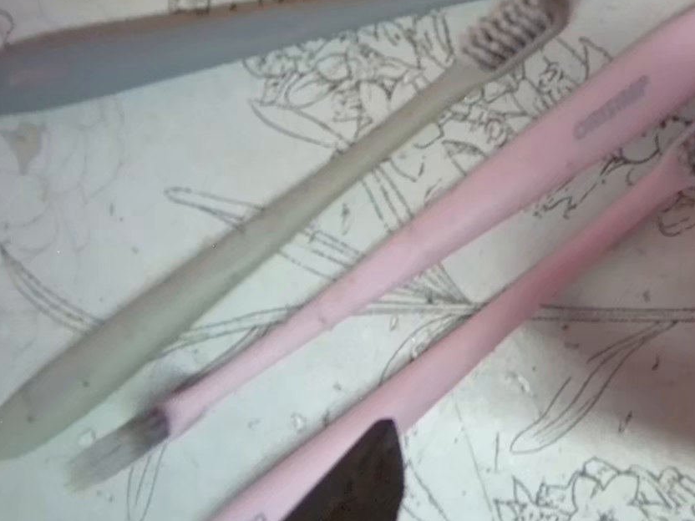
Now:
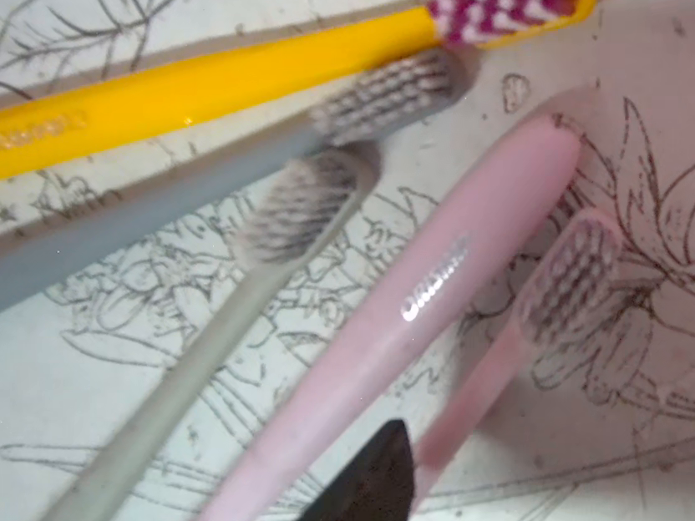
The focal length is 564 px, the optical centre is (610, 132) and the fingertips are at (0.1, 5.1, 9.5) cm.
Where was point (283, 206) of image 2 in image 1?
[505, 17]
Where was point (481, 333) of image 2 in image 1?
[622, 176]
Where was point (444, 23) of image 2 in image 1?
out of view
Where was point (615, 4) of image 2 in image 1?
out of view
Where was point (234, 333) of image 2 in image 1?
[408, 130]
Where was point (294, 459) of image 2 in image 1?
[443, 243]
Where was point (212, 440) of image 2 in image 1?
[361, 220]
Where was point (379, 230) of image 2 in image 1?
[554, 70]
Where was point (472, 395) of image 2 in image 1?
[608, 223]
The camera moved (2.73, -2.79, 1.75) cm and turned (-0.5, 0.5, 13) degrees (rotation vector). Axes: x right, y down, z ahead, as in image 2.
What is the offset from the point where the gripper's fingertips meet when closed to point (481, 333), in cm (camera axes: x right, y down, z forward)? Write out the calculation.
In image 1: (622, 176)
Lens distortion: small
Without the rotation = (622, 176) rotated by (0.5, -0.5, -13) degrees = (626, 168)
Shift in y = 168 - 333 = -165 px
Pixels from centre = 168 - 132 = 36 px
Depth = (focal length × move down - pixels from centre × move ahead) / shift = (564 × (-2.79) - 36 × 1.75) / (-165) = (-1573.56 - 63) / (-165) = -1636.56 / (-165) = 9.9 cm
Right of the camera ≈ -2.3 cm
Down from the camera ≈ 3.3 cm
Offset = (right, down, depth) - fingertips = (-2.3, 3.3, 9.9) - (0.1, 5.1, 9.5) = (-2.4, -1.8, 0.4) cm
Would closing now pinch that exact spot? maybe
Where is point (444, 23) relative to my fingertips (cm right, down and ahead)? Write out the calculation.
In image 1: out of view, so can't triangulate
Estimated depth ≈ 8.6 cm
Right of the camera ≈ -2.5 cm
Down from the camera ≈ -1.5 cm
Offset = (right, down, depth) - fingertips = (-2.5, -1.5, 8.6) - (0.1, 5.1, 9.5) = (-2.6, -6.6, -0.9) cm
Would closing now pinch that exact spot? no
